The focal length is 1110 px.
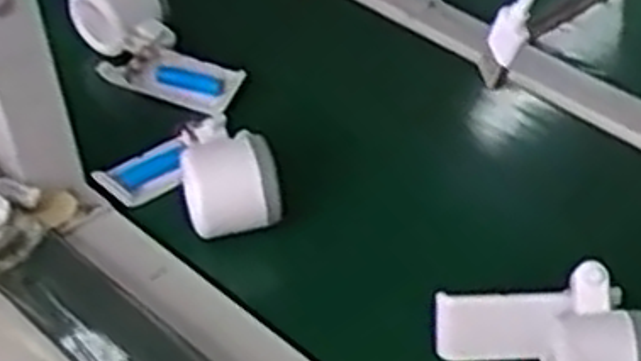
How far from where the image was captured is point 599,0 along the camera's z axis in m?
0.99

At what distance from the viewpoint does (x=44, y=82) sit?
825 mm

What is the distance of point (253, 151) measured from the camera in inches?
28.87

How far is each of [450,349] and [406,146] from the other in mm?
274

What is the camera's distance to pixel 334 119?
2.701ft

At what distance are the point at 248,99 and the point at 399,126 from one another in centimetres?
12.0

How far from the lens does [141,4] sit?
818mm

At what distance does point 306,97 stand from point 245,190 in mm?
102

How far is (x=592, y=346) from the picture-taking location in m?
0.56

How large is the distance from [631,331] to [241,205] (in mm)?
297

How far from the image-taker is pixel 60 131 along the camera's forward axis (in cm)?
88.0

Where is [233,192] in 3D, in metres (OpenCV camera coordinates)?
(-0.057, 0.008, 0.744)

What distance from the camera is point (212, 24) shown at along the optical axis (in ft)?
4.10

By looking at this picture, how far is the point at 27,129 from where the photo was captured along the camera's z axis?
2.854 ft

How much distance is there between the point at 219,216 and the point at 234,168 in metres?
0.04

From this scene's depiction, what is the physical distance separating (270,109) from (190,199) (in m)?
0.11

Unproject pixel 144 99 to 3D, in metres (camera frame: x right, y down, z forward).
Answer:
(-0.128, -0.060, 0.848)

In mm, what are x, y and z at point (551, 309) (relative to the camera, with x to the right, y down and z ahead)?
(124, 69, 583)
